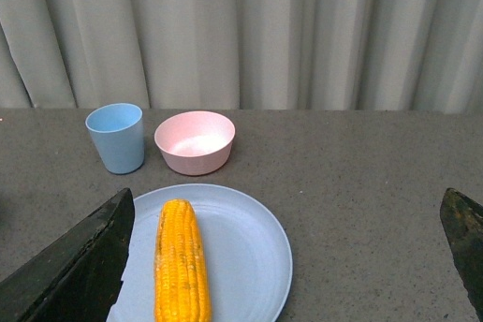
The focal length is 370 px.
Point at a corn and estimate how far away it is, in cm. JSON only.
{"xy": [183, 306], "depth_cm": 31.5}
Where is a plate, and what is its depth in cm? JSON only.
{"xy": [245, 241], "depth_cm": 42.9}
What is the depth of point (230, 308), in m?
0.357
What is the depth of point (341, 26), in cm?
64.0
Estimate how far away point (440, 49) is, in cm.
67.3
